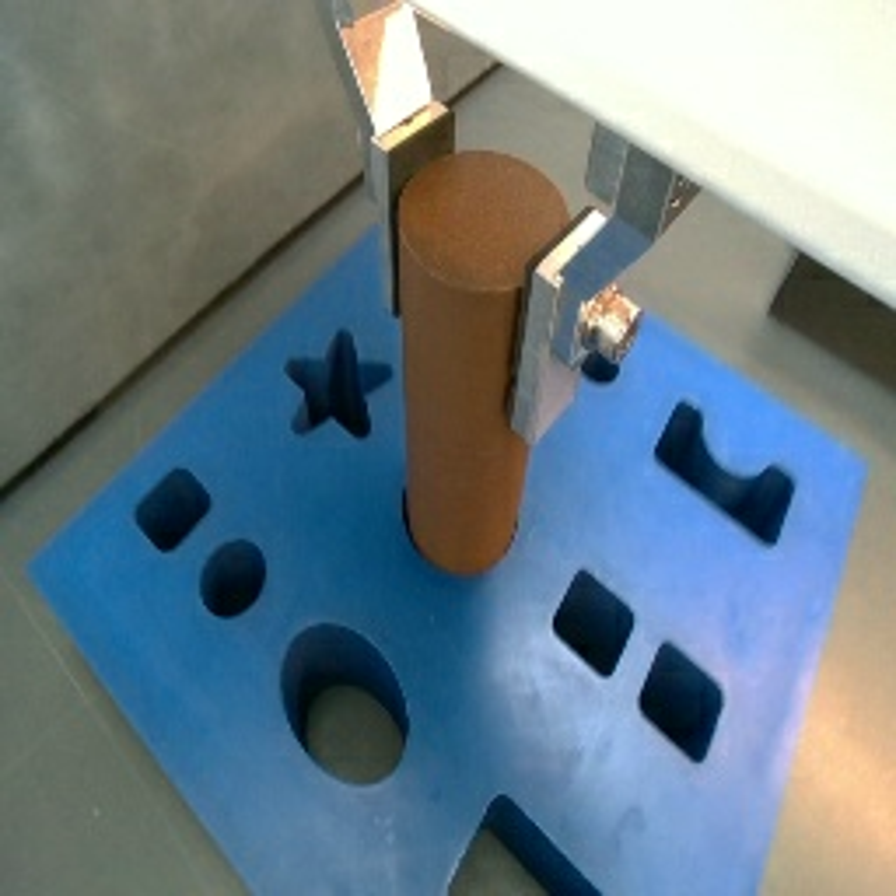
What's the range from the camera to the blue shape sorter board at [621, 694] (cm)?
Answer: Around 17.5 centimetres
